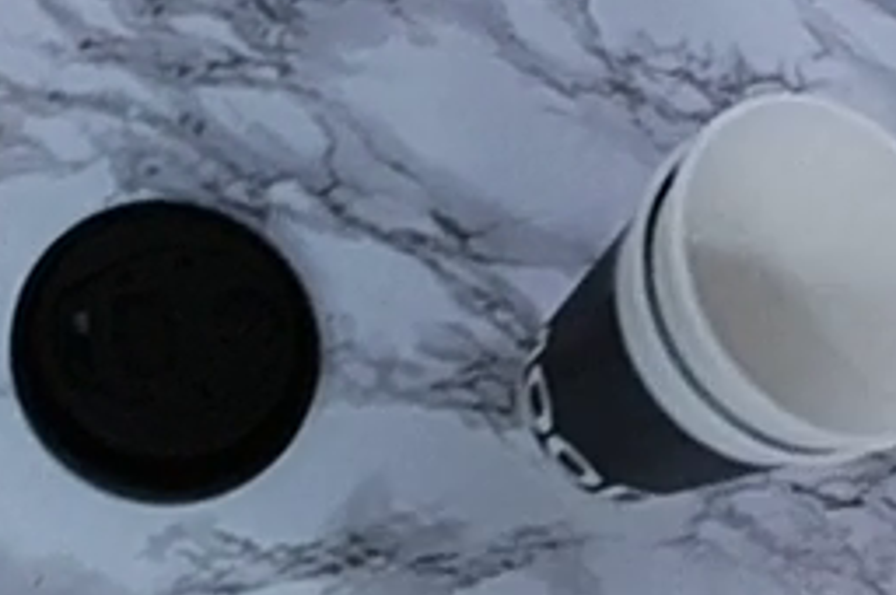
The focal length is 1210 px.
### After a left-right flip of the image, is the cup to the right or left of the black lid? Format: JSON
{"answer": "left"}

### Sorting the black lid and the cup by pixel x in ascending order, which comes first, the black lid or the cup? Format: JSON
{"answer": "the black lid"}

